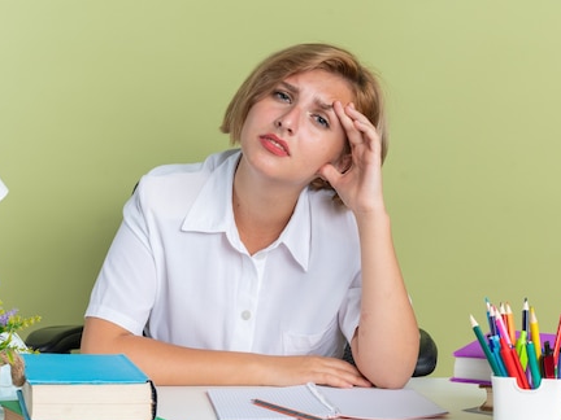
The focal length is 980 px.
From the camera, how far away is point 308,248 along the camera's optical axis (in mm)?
2120

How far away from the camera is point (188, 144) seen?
9.04ft

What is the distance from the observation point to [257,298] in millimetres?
2105

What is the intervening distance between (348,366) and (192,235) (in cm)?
48

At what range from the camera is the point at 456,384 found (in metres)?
1.81

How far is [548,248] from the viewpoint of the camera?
2.82m

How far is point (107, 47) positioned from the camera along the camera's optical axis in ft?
8.87

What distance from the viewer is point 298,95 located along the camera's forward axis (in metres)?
2.03

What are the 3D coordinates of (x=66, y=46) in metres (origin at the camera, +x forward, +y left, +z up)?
(2.69, 0.59, 0.45)

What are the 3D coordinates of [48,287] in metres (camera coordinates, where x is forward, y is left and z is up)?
(2.71, 0.64, -0.21)

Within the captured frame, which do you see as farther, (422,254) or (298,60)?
(422,254)

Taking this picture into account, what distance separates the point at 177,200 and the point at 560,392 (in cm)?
107

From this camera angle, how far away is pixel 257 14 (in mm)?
2761

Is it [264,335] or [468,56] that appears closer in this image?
[264,335]

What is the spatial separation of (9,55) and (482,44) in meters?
1.32

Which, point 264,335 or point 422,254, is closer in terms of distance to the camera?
point 264,335

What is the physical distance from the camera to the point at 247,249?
211 cm

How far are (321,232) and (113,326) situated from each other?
0.51 metres

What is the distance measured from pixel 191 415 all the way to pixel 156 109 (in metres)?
1.40

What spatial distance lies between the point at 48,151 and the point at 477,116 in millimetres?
1212

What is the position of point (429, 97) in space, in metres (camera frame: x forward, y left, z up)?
(2.80, -0.42, 0.32)
